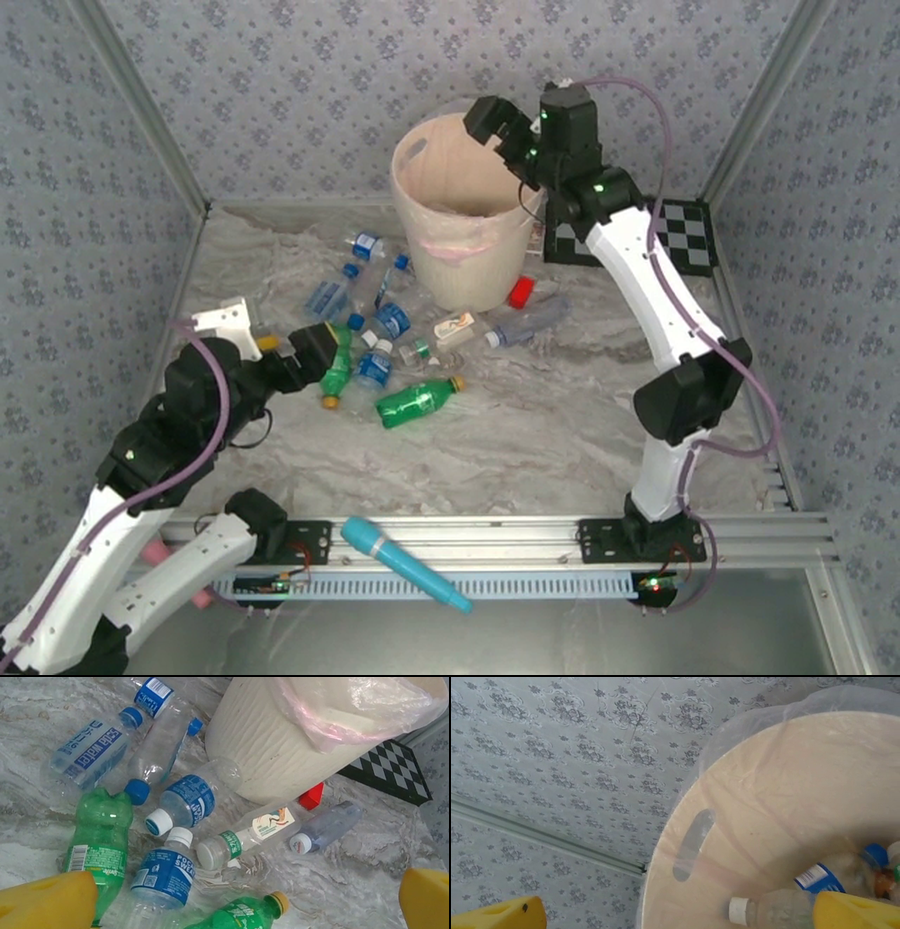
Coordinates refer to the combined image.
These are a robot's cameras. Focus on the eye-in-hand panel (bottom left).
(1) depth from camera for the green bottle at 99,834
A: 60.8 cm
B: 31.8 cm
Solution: B
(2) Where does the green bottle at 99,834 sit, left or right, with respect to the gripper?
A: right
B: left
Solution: B
